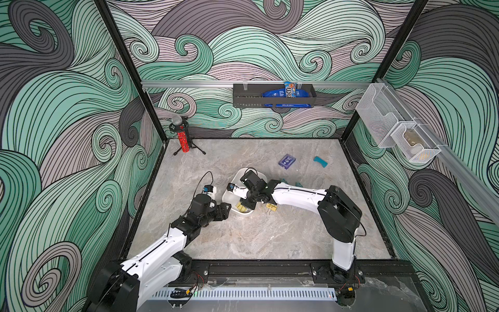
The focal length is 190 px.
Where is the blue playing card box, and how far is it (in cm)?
(286, 162), 109.0 cm
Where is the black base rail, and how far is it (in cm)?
(316, 273), 74.1 cm
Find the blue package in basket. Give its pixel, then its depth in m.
(290, 90), 0.918 m
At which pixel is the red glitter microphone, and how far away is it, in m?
(184, 144), 1.042 m
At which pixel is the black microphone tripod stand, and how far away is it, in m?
(183, 127), 0.955 m
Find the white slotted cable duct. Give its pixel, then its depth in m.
(318, 294), 0.711 m
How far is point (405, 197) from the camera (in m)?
0.808
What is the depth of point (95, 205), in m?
0.710
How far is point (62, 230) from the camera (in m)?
0.578
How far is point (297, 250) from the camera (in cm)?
80.8
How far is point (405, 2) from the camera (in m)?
0.738
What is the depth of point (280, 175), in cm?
106.2
